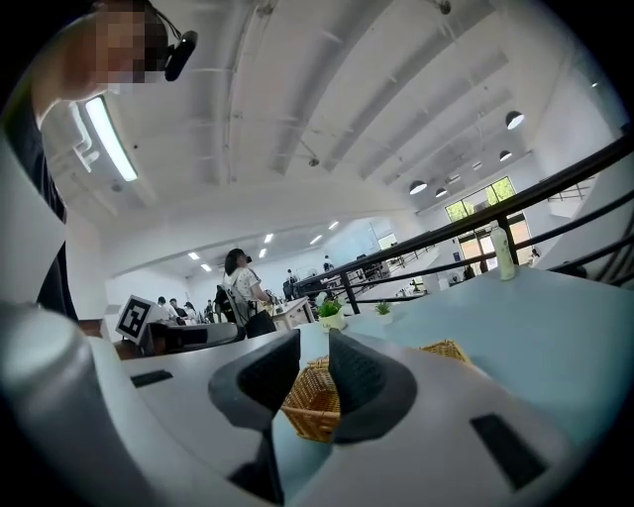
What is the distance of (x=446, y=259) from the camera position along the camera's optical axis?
5319mm

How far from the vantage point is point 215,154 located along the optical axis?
6.159ft

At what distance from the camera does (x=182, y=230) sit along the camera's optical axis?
2218 mm

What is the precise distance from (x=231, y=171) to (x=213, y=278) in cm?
484.7

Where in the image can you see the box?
(311, 401)

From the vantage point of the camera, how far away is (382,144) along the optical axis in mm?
3242

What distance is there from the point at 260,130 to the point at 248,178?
3.525ft

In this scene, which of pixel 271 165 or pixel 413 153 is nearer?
pixel 271 165

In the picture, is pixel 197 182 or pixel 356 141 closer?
pixel 197 182

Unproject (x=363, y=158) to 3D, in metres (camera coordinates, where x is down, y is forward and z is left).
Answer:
(-2.741, 3.675, -1.343)

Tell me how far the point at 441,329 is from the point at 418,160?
5557mm

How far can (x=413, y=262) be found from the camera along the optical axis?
477.5 cm

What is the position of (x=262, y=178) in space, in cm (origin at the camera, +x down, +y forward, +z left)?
(-172.2, 300.3, 117.6)

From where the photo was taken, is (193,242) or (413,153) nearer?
(193,242)

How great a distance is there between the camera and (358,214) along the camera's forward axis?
4180 mm

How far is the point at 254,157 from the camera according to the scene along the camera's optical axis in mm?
2534

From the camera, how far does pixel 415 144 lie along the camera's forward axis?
3154 millimetres

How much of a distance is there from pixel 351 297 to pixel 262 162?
306.8cm
